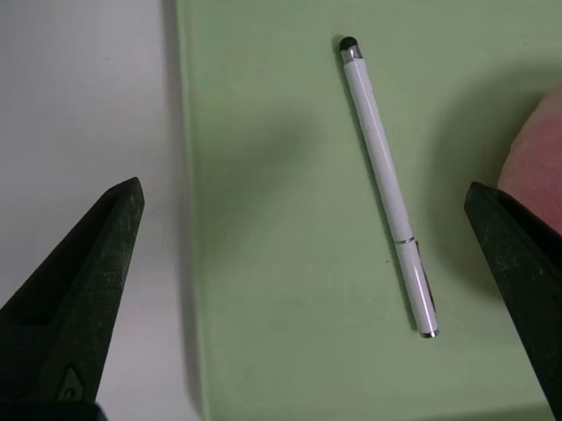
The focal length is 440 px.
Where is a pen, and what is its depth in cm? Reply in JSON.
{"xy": [387, 186], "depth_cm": 19.9}
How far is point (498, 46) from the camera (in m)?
0.205
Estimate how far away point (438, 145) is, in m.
0.204
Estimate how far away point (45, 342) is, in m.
0.069
